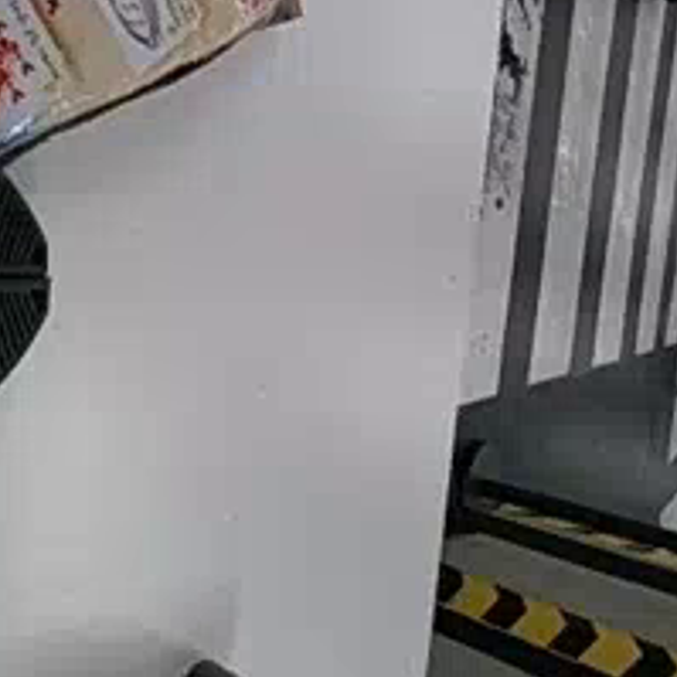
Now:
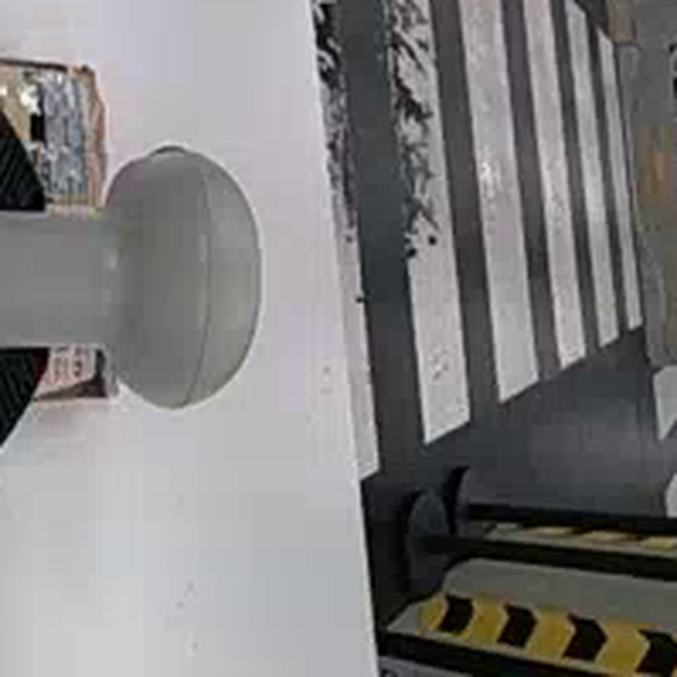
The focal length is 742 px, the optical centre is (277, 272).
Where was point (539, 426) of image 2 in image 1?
[558, 420]
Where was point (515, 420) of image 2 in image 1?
[538, 407]
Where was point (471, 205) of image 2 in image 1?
[543, 182]
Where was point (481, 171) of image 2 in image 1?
[561, 146]
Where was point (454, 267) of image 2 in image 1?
[514, 239]
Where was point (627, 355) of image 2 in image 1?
[657, 370]
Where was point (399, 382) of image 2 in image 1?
hidden
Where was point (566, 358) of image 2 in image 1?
[599, 360]
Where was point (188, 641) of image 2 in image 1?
[264, 532]
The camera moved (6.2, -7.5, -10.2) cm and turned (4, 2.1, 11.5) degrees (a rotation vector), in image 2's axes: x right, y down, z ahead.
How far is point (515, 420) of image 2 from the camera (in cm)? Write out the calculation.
In image 1: (538, 407)
Lens distortion: small
Without the rotation = (538, 407) rotated by (-4, -2.1, -11.5) degrees = (538, 406)
Disparity in x = 538 - 515 = 23 px
Pixels from centre = 538 - 277 = 261 px
Depth = (focal length * move right - pixels from centre * move ahead) / disparity = (742 * 6.2 - 261 * (-10.2)) / 23 = (4600.4 - (-2662.2)) / 23 = 7262.6 / 23 = 315.8 cm
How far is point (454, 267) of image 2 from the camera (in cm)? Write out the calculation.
In image 1: (514, 239)
Lens distortion: small
Without the rotation = (514, 239) rotated by (-4, -2.1, -11.5) degrees = (478, 247)
Disparity in x = 478 - 454 = 24 px
Pixels from centre = 478 - 277 = 201 px
Depth = (focal length * move right - pixels from centre * move ahead) / disparity = (742 * 6.2 - 201 * (-10.2)) / 24 = (4600.4 - (-2050.2)) / 24 = 6650.6 / 24 = 277.1 cm
